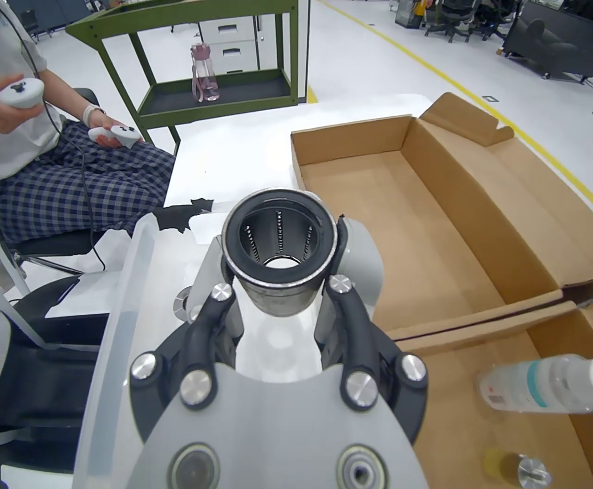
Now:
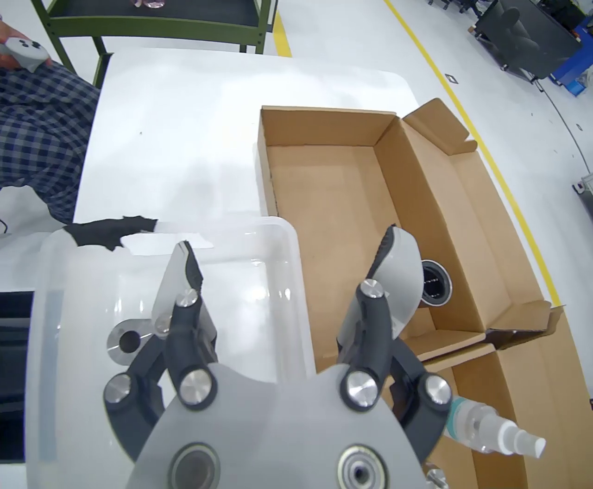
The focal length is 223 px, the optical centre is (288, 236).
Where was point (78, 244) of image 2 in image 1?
[160, 228]
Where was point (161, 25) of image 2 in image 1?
[219, 109]
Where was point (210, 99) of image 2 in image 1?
[255, 142]
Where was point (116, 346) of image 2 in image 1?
[179, 309]
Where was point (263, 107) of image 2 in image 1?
[292, 132]
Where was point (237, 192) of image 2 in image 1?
hidden
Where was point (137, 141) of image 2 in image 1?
[203, 177]
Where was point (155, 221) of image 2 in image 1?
[212, 201]
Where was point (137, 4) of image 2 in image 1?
[200, 100]
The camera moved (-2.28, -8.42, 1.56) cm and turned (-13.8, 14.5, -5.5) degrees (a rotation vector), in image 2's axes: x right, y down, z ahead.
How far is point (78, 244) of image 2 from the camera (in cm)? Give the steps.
Match in image 1: (160, 228)
Lens distortion: too large to triangulate
Depth ≈ 17.5 cm
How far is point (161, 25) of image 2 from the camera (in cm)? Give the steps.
Match in image 1: (219, 109)
Lens distortion: too large to triangulate
Depth ≈ 60.3 cm
